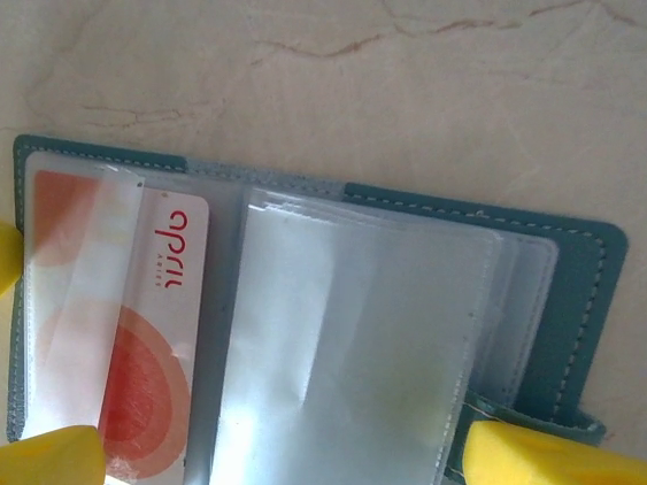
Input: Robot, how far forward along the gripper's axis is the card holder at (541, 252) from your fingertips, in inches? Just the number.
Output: 0.9
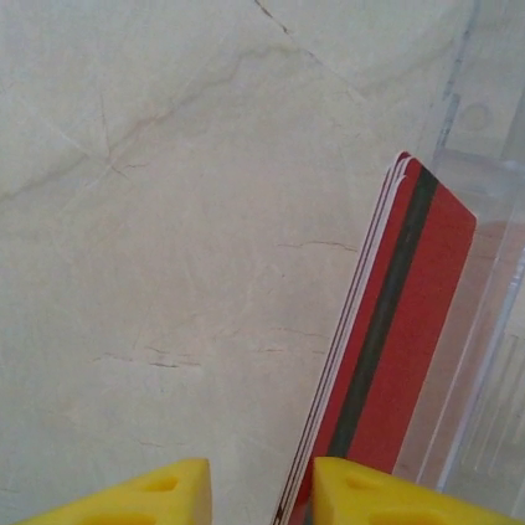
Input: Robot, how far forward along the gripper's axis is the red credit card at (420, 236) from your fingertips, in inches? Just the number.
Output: 1.0
